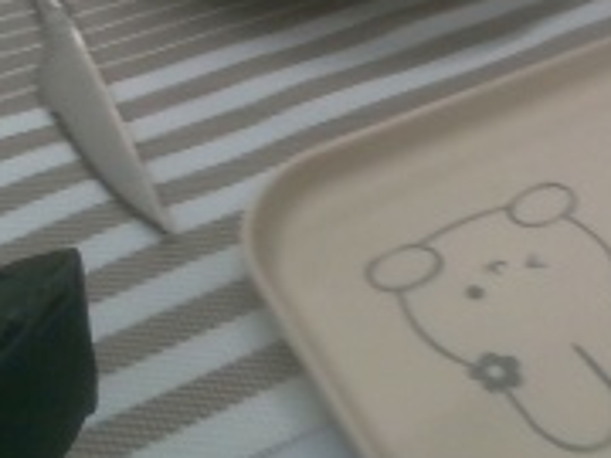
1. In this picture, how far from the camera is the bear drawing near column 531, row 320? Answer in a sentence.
The z-distance from the camera to the bear drawing near column 531, row 320 is 185 mm.
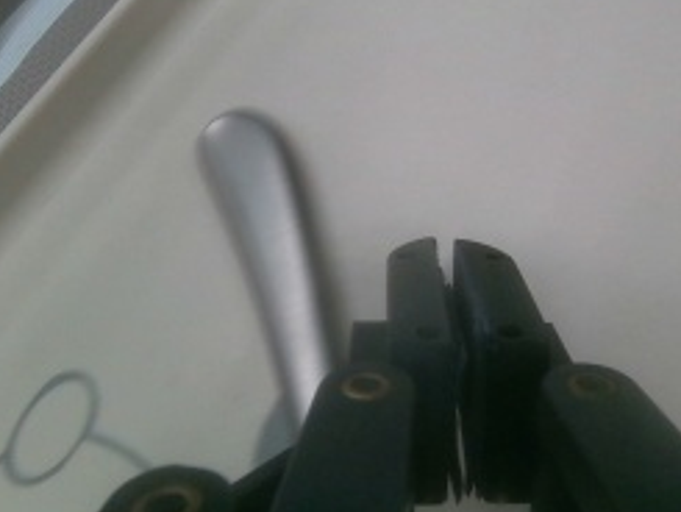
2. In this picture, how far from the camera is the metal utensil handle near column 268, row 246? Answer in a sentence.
The z-distance from the camera to the metal utensil handle near column 268, row 246 is 125 mm.
